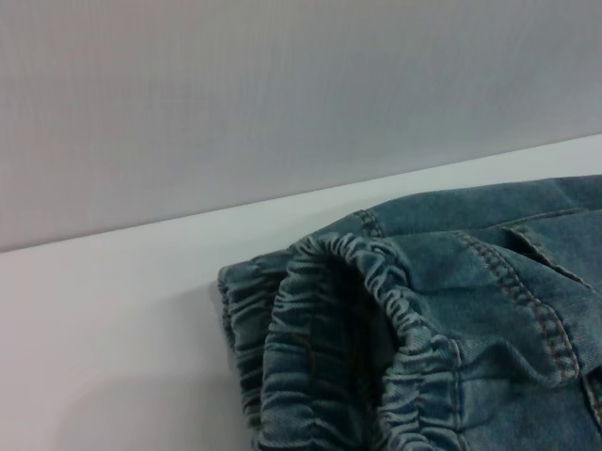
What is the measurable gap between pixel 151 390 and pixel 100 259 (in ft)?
0.251

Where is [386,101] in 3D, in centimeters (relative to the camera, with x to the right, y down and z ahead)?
(4.9, -6.9, 31.0)

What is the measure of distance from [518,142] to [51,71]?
0.292 m

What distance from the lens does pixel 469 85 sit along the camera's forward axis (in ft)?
1.067

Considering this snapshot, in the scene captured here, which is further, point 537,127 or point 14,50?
point 537,127

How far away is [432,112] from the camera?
1.086 ft

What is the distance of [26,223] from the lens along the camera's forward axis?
285 millimetres

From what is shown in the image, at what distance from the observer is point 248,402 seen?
24.8cm

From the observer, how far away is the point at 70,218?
29.3 centimetres

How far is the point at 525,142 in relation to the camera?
391mm

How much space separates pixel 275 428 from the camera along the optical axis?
0.225m

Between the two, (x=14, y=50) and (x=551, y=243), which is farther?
(x=551, y=243)

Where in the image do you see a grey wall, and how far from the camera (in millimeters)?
(283, 94), 281 millimeters

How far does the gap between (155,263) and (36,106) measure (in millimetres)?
97

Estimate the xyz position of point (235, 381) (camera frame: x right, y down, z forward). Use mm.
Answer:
(-28, 71, 268)

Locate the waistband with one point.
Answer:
[376, 311]

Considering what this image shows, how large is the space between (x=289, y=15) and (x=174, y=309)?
0.149 metres

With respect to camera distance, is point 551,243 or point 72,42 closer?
point 72,42

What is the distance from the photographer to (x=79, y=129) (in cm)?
25.5
